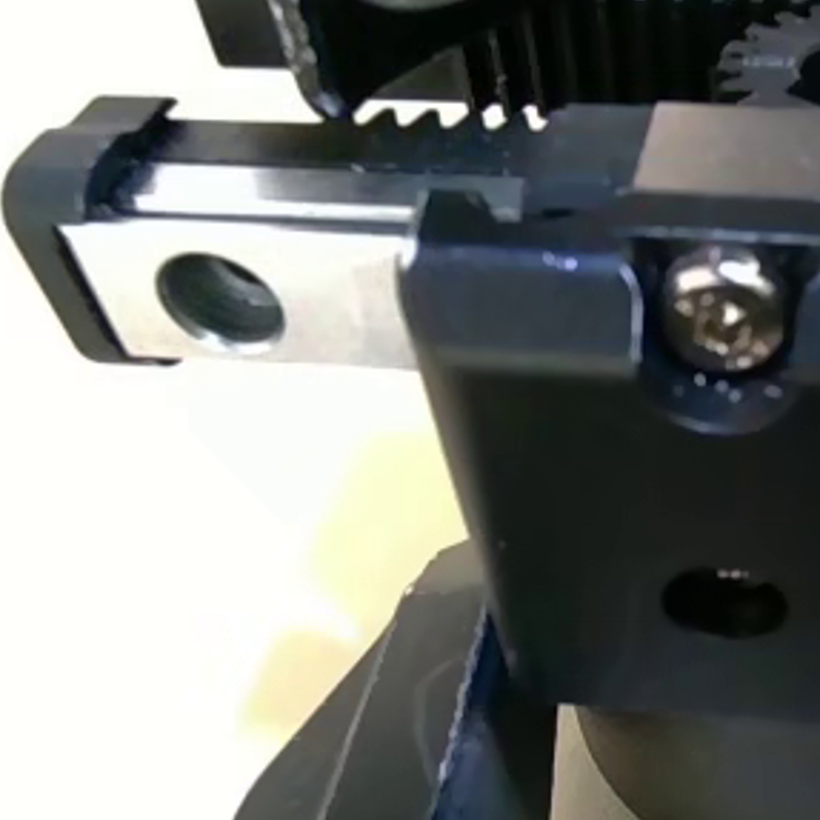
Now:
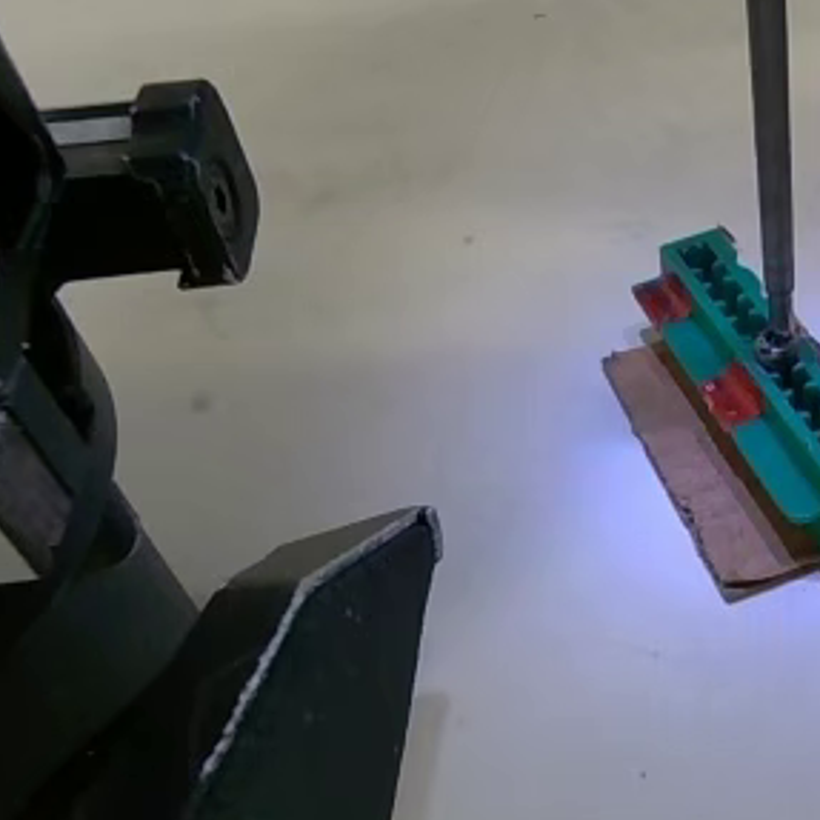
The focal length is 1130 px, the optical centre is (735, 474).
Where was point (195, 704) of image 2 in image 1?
on the gripper
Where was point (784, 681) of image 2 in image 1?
out of view
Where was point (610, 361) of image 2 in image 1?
out of view
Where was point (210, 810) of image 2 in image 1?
on the gripper
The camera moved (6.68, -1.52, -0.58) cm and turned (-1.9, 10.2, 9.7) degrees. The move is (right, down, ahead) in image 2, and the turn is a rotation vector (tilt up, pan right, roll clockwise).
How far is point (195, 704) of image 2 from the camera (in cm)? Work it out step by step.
Match in image 1: it moves with the camera, so can't triangulate
Estimated depth ≈ 6.5 cm
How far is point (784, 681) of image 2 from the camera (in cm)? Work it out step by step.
Match in image 1: out of view, so can't triangulate
Estimated depth ≈ 11.0 cm
